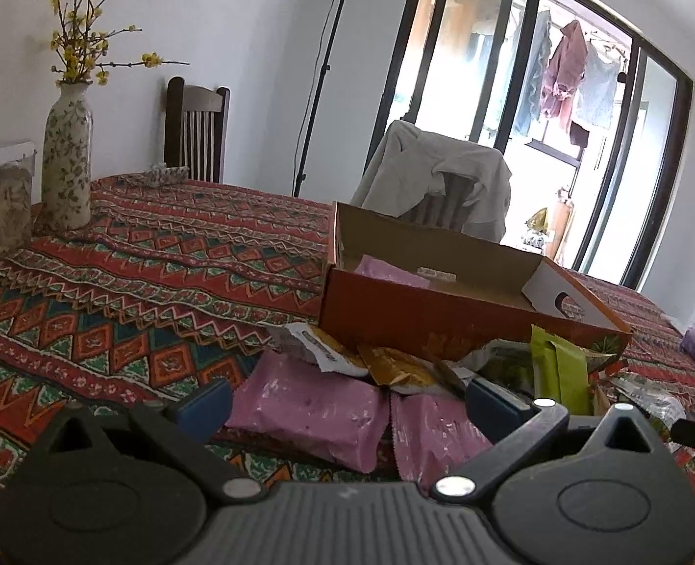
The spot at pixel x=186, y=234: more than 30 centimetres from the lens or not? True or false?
True.
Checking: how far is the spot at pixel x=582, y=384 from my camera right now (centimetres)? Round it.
21 centimetres.
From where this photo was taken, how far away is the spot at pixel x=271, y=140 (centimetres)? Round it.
182 centimetres.
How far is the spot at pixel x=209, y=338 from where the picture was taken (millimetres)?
265 millimetres.
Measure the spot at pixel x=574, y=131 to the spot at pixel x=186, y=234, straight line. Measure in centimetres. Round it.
392 centimetres.
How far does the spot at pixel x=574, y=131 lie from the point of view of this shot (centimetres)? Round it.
302 centimetres.
